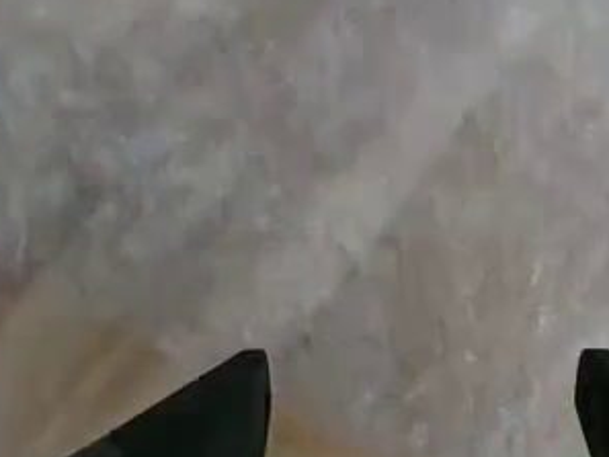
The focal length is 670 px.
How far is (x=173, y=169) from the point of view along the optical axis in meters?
0.140

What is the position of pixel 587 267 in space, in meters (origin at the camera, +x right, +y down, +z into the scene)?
(0.065, 0.009, 0.148)

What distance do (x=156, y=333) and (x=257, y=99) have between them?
2.07 inches

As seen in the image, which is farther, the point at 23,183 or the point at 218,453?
the point at 23,183

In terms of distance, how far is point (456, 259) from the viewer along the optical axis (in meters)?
0.145

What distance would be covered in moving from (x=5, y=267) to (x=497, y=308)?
10.2 cm

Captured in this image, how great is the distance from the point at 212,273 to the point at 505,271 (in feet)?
0.211

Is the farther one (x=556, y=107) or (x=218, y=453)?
(x=556, y=107)

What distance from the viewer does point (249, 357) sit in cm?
10.2

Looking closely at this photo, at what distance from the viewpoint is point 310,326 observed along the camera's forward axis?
0.461 ft

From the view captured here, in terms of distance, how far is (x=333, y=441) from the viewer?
139 mm

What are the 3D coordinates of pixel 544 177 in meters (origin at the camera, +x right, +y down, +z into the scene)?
(0.055, -0.012, 0.148)

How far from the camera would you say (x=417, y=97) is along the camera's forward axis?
0.481 feet

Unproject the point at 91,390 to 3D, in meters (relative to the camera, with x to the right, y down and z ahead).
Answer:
(-0.042, 0.032, 0.135)

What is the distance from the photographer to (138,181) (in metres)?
0.139

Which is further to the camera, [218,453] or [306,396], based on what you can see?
[306,396]

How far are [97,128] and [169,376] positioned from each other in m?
0.052

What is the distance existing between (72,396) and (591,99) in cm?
13.0

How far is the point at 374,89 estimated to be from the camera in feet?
0.478

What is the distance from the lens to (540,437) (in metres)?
0.144
